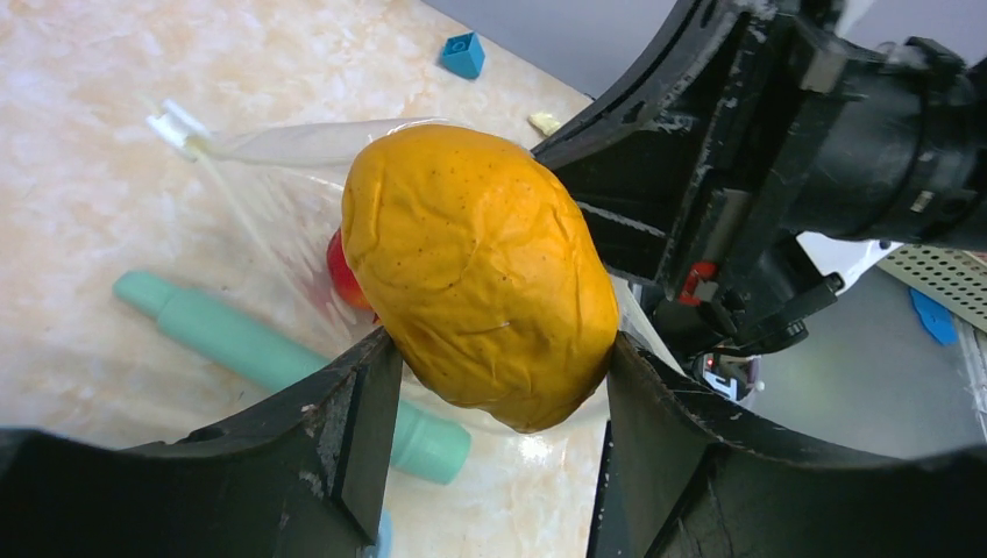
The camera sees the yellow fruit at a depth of 4.5 inches.
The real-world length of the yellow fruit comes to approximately 3.3 inches.
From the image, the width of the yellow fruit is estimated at 2.2 inches.
